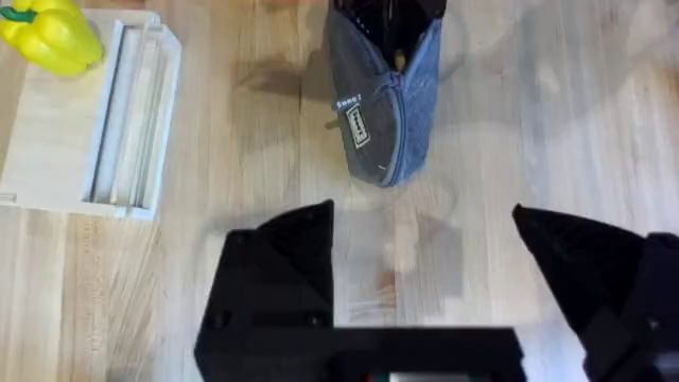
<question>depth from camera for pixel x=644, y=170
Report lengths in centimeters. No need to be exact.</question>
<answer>approx. 39 cm</answer>
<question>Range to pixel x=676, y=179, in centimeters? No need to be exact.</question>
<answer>approx. 39 cm</answer>
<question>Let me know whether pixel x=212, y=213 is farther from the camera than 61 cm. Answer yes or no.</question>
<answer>no</answer>
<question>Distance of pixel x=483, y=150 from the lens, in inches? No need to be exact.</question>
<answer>approx. 15 in</answer>
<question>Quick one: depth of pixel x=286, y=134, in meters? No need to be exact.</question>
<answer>approx. 0.39 m</answer>
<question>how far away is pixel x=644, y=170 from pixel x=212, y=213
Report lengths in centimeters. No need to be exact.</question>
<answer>approx. 44 cm</answer>
